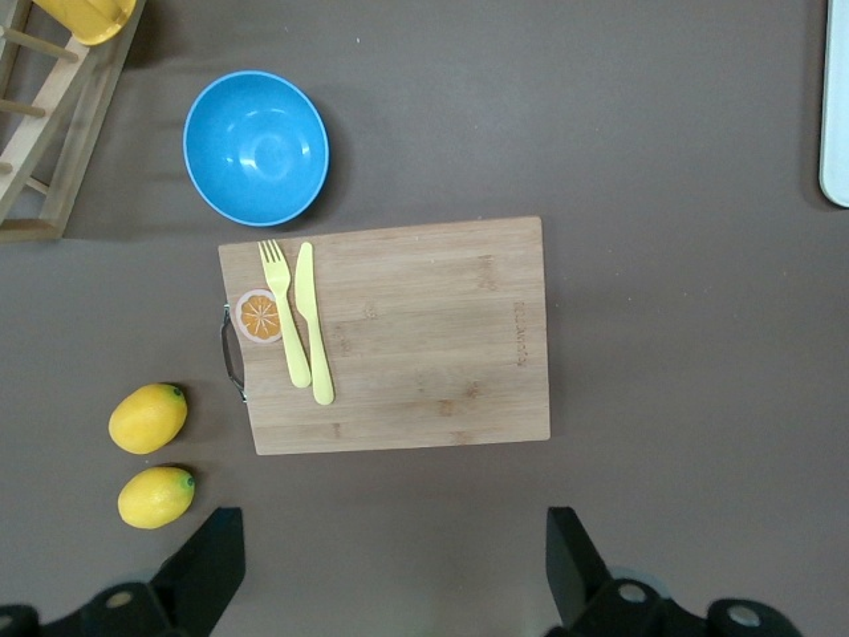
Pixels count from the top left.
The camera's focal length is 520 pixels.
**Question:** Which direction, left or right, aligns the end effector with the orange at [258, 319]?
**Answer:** left

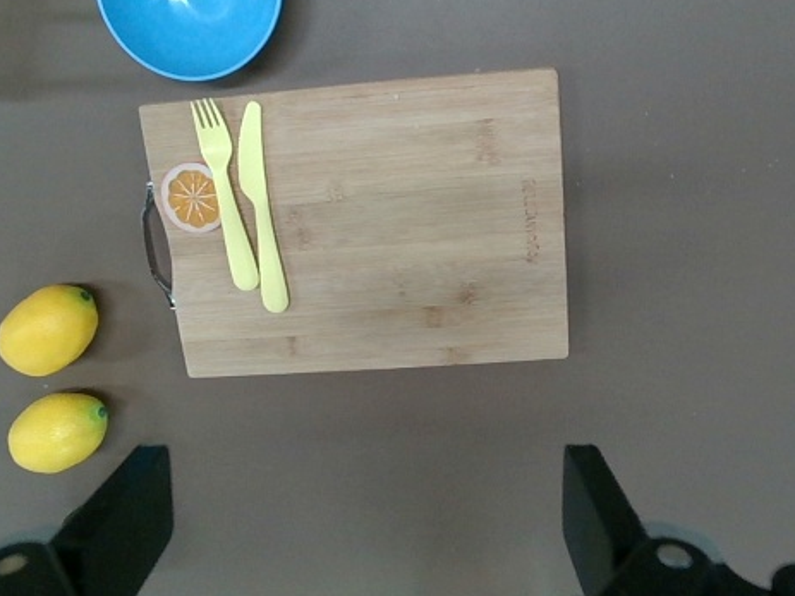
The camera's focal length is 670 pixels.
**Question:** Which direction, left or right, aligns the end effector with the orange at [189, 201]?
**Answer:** left

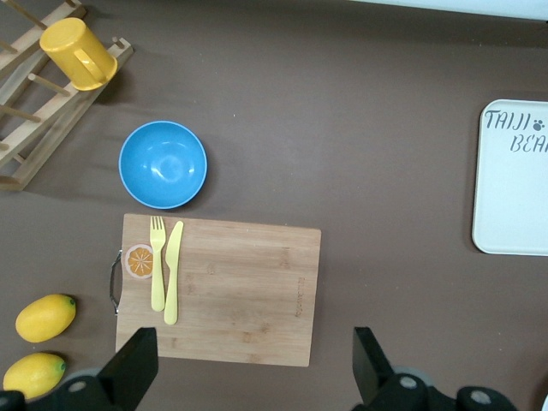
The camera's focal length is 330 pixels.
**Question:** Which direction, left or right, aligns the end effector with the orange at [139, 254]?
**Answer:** left

